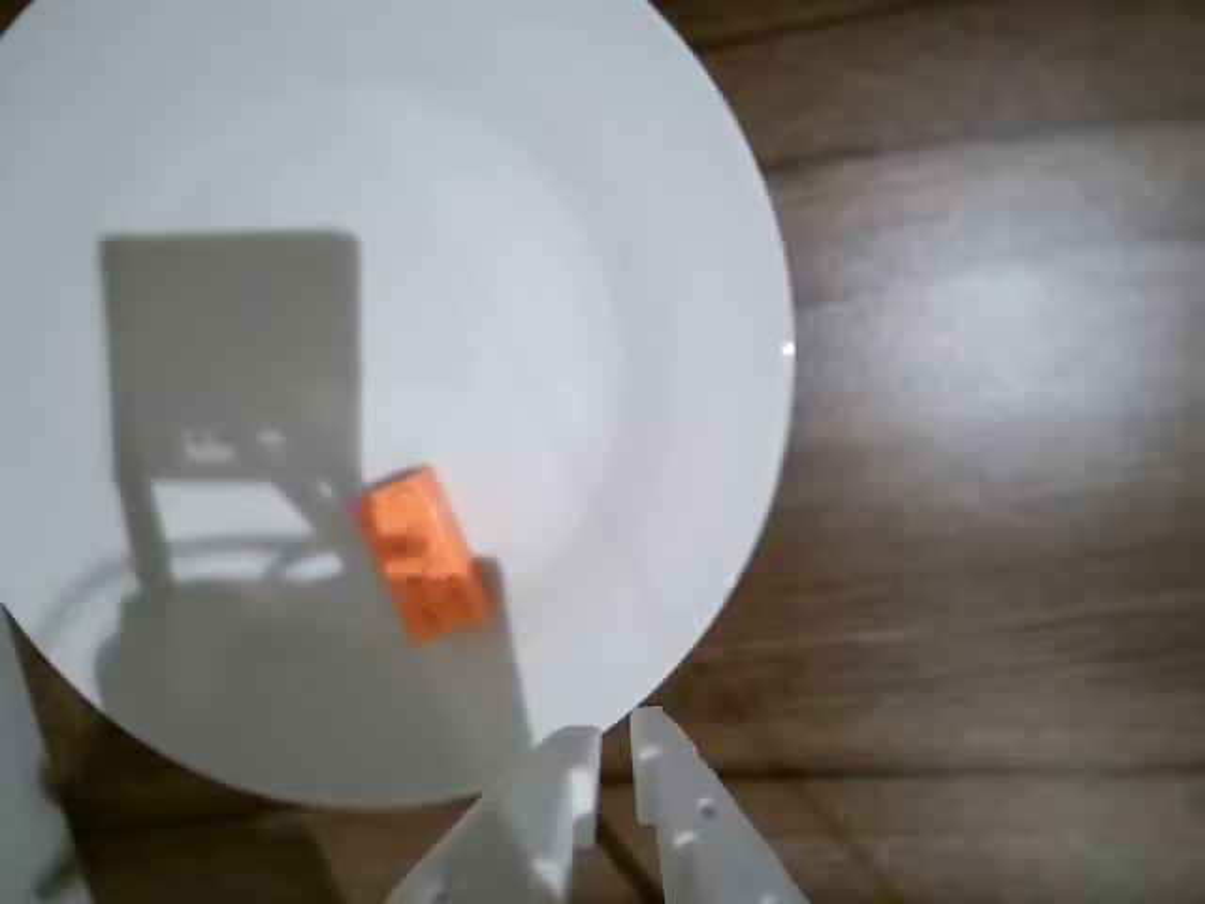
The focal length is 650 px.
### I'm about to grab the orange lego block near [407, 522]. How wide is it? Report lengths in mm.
19 millimeters

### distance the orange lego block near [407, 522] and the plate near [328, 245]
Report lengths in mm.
63 millimeters

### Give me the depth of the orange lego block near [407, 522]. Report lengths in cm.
14.3 centimeters

